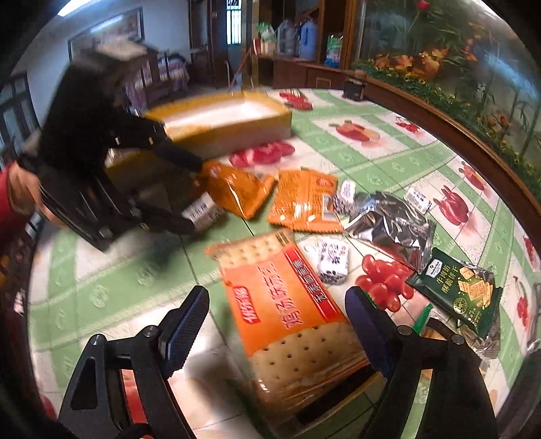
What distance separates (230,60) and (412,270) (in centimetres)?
401.4

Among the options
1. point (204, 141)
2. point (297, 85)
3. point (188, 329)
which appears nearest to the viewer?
point (188, 329)

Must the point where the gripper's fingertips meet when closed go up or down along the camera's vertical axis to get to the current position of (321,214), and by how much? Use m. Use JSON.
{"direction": "up", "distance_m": 0.052}

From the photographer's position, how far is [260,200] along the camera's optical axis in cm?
18.9

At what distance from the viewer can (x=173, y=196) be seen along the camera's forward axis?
8.00 inches

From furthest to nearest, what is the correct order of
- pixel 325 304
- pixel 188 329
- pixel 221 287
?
pixel 221 287 > pixel 325 304 > pixel 188 329

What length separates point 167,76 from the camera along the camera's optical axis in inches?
80.02

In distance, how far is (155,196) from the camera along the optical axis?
20.4 cm

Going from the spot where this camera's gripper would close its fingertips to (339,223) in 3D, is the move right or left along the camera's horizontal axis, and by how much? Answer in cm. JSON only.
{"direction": "right", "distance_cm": 5.4}

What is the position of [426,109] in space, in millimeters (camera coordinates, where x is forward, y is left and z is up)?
(724, -783, 637)

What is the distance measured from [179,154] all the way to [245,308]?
0.158 m

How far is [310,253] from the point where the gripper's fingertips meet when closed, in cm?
4.9

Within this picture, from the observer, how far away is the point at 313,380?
0.079 metres

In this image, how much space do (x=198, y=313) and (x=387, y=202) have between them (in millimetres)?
172

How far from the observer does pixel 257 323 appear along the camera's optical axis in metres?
0.100

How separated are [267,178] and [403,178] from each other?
7.34 inches

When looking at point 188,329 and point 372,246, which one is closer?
point 188,329

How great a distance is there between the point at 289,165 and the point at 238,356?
20.4 cm

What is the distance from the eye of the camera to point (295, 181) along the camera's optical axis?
198 mm

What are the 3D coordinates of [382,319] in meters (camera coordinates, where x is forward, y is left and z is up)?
(0.074, -0.045, -0.036)

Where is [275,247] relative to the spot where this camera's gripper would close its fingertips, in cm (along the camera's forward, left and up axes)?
(1.2, 0.1, 2.7)

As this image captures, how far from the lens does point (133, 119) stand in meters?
0.143

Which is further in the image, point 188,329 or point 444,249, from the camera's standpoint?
point 444,249

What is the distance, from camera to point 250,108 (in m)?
0.345

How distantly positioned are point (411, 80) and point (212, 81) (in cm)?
332.4

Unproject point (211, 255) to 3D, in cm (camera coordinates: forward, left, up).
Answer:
(16.1, 5.1, -1.9)
